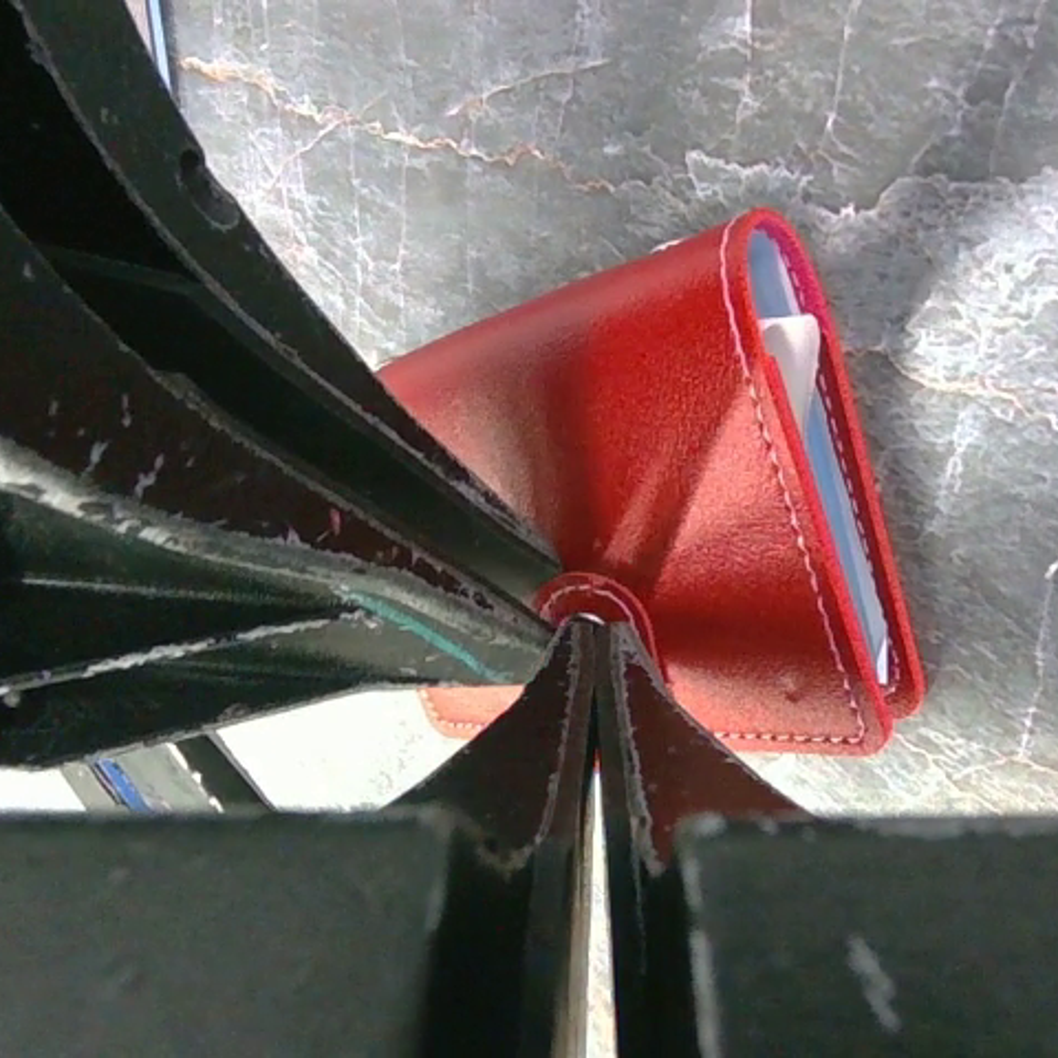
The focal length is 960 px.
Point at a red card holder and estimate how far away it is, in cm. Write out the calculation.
Pixel: (607, 397)
Opposite edges: (580, 280), (768, 751)
Apparent span = √((768 − 580)² + (751 − 280)²) = 507 px
Actual span ≈ 7.5 cm
Distance = focal length × actual span ÷ apparent span = 960 × 7.5 ÷ 507 = 14.2 cm
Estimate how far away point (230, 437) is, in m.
0.100
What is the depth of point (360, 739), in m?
0.256
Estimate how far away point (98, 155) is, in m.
0.087
